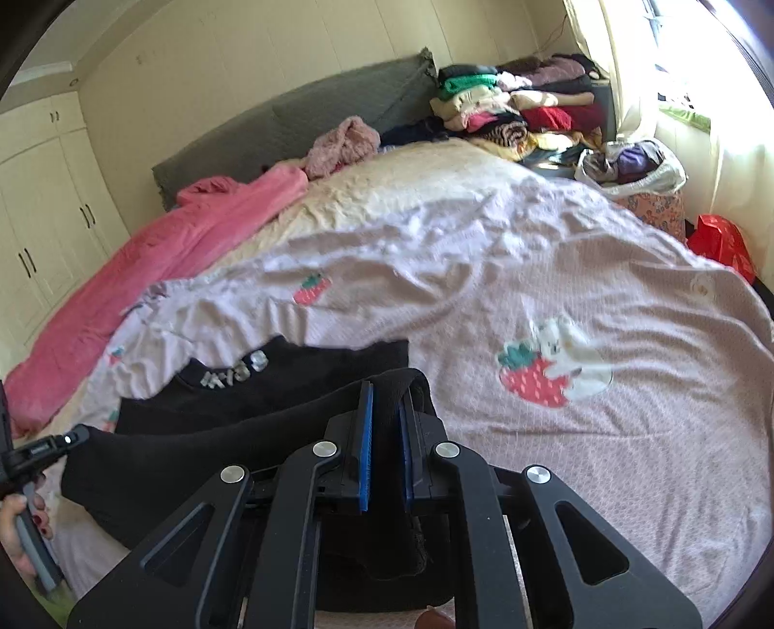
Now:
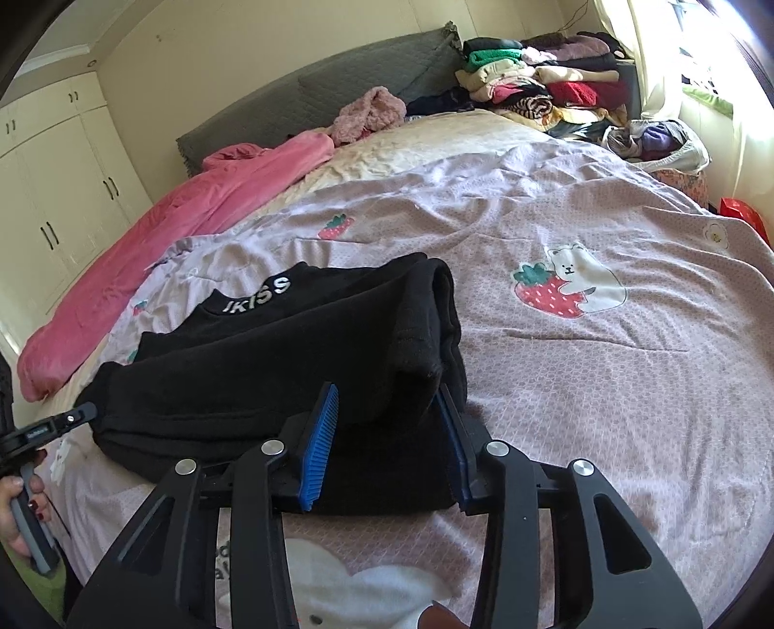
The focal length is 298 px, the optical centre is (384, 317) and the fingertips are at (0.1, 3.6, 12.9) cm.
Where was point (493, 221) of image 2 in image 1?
[476, 291]
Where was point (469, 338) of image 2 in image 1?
[454, 436]
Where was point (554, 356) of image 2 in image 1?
[538, 455]
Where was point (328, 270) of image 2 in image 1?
[306, 348]
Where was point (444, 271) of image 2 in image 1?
[419, 383]
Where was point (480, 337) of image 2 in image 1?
[465, 435]
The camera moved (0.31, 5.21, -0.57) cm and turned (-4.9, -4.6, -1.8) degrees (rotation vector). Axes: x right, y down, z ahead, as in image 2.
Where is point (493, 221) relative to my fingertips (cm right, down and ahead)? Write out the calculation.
Same point in image 1: (476, 291)
Lens distortion: too large to triangulate
Depth ≈ 28.2 cm
Right of the camera ≈ 11.2 cm
Down from the camera ≈ -10.0 cm
From the fingertips = (right, down, depth) − fingertips = (11.2, -10.0, 28.2) − (0.1, 3.6, 12.9) = (11.1, -13.6, 15.3) cm
Would the fingertips close on that exact spot? no
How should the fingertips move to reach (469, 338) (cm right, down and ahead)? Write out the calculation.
Same point in image 1: (454, 436)
Lens distortion: too large to triangulate
Depth ≈ 19.5 cm
Right of the camera = (x − centre x) × depth / focal length = (469 − 384) × 19.5 / 298 = 5.6 cm
Down from the camera = (y − centre y) × depth / focal length = (338 − 317) × 19.5 / 298 = 1.4 cm
From the fingertips = (right, down, depth) − fingertips = (5.6, 1.4, 19.5) − (0.1, 3.6, 12.9) = (5.5, -2.2, 6.6) cm
Would the fingertips close on that exact spot? no
